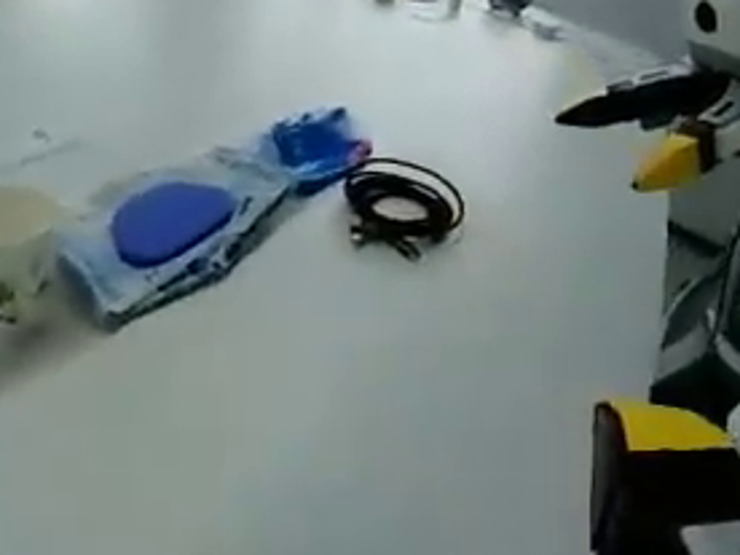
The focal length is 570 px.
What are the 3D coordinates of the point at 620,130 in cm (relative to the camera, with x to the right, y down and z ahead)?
(43.8, -23.0, 88.1)

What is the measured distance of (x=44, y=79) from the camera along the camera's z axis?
591 millimetres

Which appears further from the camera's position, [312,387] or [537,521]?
[312,387]

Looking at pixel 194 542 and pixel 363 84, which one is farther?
pixel 363 84

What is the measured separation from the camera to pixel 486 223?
1.822ft

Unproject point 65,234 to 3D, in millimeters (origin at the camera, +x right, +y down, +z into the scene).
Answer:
(-223, -25, 373)

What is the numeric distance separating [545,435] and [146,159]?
0.429 meters

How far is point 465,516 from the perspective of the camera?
308mm

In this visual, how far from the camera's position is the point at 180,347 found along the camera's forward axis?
1.159 ft

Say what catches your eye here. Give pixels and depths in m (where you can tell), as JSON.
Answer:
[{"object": "white table", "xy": [298, 414], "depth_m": 0.339}, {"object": "blue disc", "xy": [172, 229], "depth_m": 0.413}, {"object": "paper cup", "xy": [4, 253], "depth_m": 0.268}, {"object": "coiled black cable", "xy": [398, 205]}, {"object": "blue pouch", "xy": [317, 146], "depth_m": 0.569}]

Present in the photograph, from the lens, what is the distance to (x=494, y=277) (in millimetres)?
490

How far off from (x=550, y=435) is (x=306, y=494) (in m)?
0.170

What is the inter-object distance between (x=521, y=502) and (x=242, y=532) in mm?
164

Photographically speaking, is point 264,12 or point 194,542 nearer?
point 194,542

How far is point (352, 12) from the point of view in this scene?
43.64 inches

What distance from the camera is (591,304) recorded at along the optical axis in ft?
1.599

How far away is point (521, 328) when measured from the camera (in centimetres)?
44.5

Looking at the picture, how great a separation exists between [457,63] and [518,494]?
82.6 centimetres
